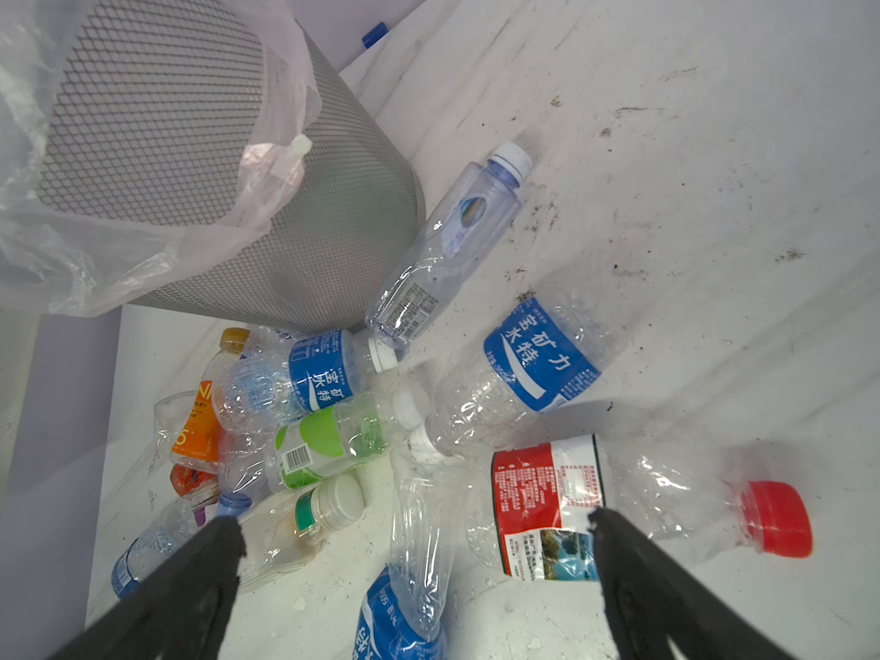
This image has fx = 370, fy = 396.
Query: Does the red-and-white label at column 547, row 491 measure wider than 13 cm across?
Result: Nope.
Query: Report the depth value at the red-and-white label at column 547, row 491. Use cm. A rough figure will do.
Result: Around 22 cm.
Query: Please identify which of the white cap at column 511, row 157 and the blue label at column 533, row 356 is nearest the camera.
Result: The blue label.
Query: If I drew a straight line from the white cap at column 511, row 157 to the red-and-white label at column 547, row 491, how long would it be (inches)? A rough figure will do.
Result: Around 9 in.
